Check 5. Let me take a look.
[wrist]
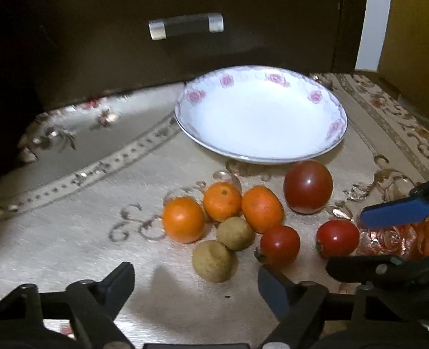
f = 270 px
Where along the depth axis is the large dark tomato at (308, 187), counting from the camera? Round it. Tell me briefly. Its depth is about 0.19 meters.
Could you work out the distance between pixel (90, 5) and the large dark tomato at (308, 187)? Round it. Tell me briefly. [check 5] I'd say 0.31 meters.
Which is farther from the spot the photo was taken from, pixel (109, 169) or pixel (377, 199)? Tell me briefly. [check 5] Pixel (109, 169) is further away.
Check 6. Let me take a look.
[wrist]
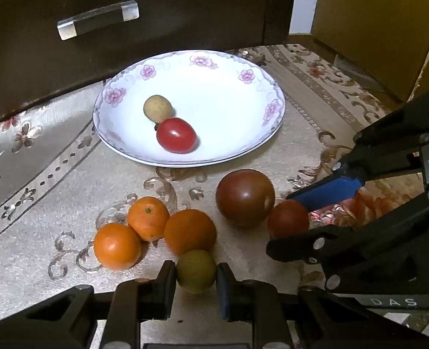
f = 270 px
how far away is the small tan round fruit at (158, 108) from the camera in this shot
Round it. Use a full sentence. The small tan round fruit at (158, 108) sits about 0.24 meters away.
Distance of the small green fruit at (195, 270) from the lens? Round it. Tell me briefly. Roughly 0.14 meters from the viewpoint.
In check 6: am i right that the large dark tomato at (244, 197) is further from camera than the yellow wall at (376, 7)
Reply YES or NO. NO
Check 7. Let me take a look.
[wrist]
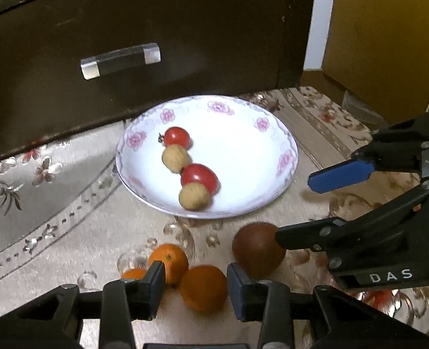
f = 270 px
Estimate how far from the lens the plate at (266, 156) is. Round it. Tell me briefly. Roughly 0.28 meters.
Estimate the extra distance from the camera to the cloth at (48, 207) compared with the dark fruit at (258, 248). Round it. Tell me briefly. 0.06 meters.
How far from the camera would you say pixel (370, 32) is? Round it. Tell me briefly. Close to 0.64 meters.
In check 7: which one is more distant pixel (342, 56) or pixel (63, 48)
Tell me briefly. It's pixel (342, 56).
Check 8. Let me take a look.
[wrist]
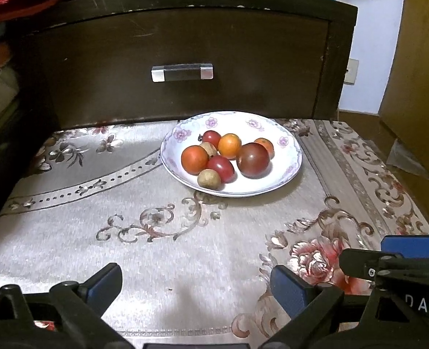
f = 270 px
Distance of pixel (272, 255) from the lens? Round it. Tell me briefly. 0.26 meters or so.
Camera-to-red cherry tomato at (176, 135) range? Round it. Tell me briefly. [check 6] The depth is 0.22 meters.
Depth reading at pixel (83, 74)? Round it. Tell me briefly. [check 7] 0.26 meters from the camera.
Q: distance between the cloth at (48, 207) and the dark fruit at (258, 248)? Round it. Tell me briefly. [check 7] My estimate is 0.21 meters.
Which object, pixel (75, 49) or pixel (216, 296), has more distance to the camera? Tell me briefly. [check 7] Pixel (75, 49) lies farther out.
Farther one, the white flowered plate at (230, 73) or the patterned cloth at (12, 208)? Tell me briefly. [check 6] I'd go with the white flowered plate.
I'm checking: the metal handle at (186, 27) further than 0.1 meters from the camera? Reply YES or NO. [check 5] YES
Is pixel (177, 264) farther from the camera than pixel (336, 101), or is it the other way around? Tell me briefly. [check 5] Pixel (336, 101), by depth.
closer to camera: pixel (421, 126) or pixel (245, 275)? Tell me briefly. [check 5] Should be pixel (245, 275).
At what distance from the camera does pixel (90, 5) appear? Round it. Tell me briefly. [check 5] About 0.25 meters from the camera.
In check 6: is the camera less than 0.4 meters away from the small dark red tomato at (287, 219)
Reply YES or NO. YES
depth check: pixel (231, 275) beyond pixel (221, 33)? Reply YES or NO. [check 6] NO
